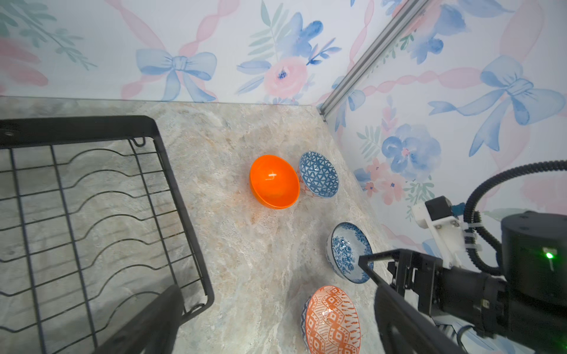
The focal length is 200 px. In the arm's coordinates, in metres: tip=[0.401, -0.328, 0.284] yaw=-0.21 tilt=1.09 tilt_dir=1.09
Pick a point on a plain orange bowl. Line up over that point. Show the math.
Plain orange bowl: at (274, 181)
Going straight down, the gripper lands at: (194, 309)
Offset right in the picture ≈ 0.115 m
Offset up in the picture ≈ 0.225 m
Picture right, in the arm's axes = (cos(yaw), sin(yaw)) = (cos(-0.21), sin(-0.21)) = (0.978, -0.208)
Picture up, in the arm's axes = (-sin(yaw), cos(yaw)) = (0.208, 0.978)
Move = offset right × picture right + offset up × picture up = 0.115 × (0.978, -0.208) + 0.225 × (0.208, 0.978) = (0.159, 0.196) m
Goal = tip + move = (0.401, -0.328) + (0.159, 0.196) = (0.560, -0.132) m
Distance to move = √(0.159² + 0.196²) = 0.252 m
Already lined up (within 0.02 m)? 0.252 ≥ 0.02, so no
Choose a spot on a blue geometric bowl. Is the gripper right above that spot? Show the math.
Blue geometric bowl: at (317, 172)
Going straight down, the gripper lands at: (194, 309)
Offset right in the picture ≈ 0.246 m
Offset up in the picture ≈ 0.291 m
Picture right, in the arm's axes = (cos(yaw), sin(yaw)) = (cos(-0.21), sin(-0.21)) = (0.978, -0.208)
Picture up, in the arm's axes = (-sin(yaw), cos(yaw)) = (0.208, 0.978)
Move = offset right × picture right + offset up × picture up = 0.246 × (0.978, -0.208) + 0.291 × (0.208, 0.978) = (0.301, 0.233) m
Goal = tip + move = (0.401, -0.328) + (0.301, 0.233) = (0.702, -0.095) m
Distance to move = √(0.301² + 0.233²) = 0.381 m
Lined up (within 0.02 m)? 0.381 ≥ 0.02, so no
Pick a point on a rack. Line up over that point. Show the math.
Rack: at (95, 223)
Going straight down, the gripper lands at: (194, 309)
Offset right in the picture ≈ -0.154 m
Offset up in the picture ≈ 0.098 m
Picture right, in the arm's axes = (cos(yaw), sin(yaw)) = (cos(-0.21), sin(-0.21)) = (0.978, -0.208)
Picture up, in the arm's axes = (-sin(yaw), cos(yaw)) = (0.208, 0.978)
Move = offset right × picture right + offset up × picture up = -0.154 × (0.978, -0.208) + 0.098 × (0.208, 0.978) = (-0.130, 0.128) m
Goal = tip + move = (0.401, -0.328) + (-0.130, 0.128) = (0.271, -0.200) m
Distance to move = √((-0.130)² + 0.128²) = 0.182 m
Already lined up (within 0.02 m)? 0.182 ≥ 0.02, so no
